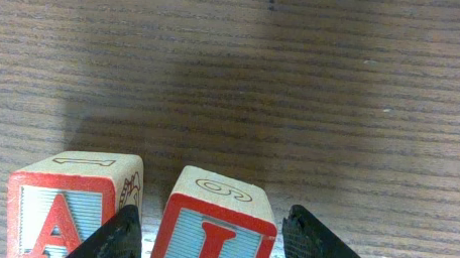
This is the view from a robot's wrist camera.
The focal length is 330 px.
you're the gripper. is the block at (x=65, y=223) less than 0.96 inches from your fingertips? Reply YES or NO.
NO
